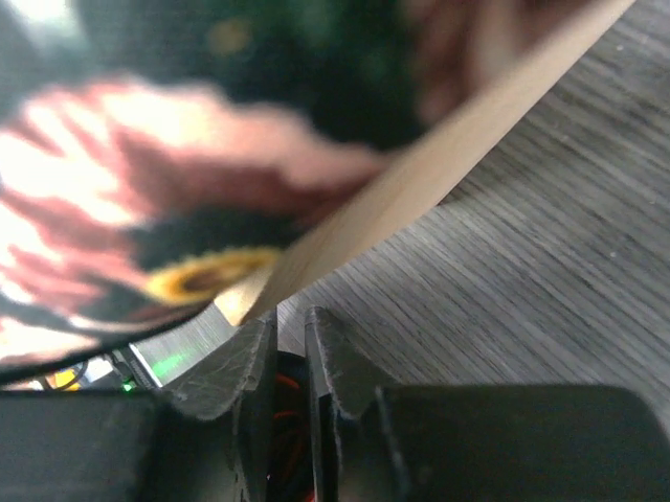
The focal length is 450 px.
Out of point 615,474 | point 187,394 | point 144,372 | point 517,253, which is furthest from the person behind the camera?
point 144,372

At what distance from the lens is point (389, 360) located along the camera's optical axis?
5.19 inches

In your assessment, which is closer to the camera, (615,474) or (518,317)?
(615,474)

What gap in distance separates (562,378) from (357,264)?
5.5cm

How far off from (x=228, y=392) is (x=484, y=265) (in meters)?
0.06

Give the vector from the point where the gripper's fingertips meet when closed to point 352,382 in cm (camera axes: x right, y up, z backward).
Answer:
(1.8, -0.3, 6.8)

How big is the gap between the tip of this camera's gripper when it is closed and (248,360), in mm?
57

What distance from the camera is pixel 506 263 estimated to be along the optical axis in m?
0.09

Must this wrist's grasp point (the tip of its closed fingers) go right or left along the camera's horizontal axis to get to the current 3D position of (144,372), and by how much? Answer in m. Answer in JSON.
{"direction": "left", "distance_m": 0.153}

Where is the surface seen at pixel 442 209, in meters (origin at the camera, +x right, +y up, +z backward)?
(0.022, 0.009, -0.097)

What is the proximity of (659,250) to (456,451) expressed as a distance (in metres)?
0.06

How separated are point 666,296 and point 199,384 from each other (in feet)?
0.25

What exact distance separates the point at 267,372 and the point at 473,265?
0.05m

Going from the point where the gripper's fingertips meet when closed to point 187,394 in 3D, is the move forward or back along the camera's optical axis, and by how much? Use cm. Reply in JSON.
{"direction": "back", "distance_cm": 7.9}

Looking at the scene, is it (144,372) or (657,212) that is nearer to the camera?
(657,212)

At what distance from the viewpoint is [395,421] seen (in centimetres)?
3.3

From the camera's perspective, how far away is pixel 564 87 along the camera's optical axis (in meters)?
0.07

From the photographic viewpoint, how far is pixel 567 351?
0.297 feet

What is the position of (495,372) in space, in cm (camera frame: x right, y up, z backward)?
(3.6, -2.8, -10.6)

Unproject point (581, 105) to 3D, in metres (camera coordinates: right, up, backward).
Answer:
(0.037, 0.022, -0.071)

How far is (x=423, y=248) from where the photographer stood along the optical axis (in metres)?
0.11

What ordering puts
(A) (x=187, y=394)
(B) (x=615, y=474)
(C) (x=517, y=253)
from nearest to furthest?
(B) (x=615, y=474), (A) (x=187, y=394), (C) (x=517, y=253)

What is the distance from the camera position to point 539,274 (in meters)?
0.09

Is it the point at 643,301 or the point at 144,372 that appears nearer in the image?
the point at 643,301

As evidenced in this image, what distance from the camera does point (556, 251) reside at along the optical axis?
8.4 centimetres

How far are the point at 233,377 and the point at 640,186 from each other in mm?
73

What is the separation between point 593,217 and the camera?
77 mm
